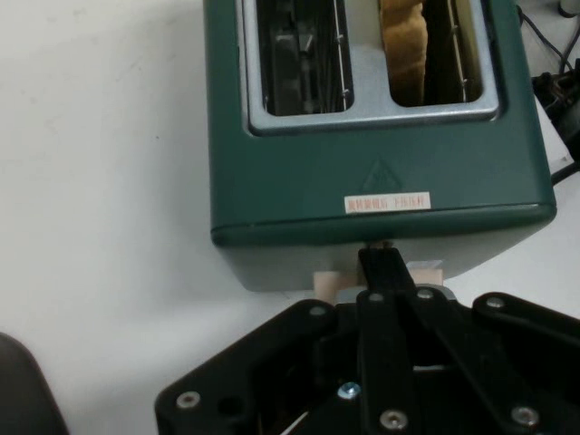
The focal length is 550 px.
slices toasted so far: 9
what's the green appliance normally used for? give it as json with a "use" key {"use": "toasting bread"}
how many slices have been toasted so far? 9 slices so far
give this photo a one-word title breakfast
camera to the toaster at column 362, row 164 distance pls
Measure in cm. 19.7 cm
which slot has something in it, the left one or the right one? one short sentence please the right slot has a slice of bread in it.
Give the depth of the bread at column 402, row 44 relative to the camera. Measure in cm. 20.5 cm
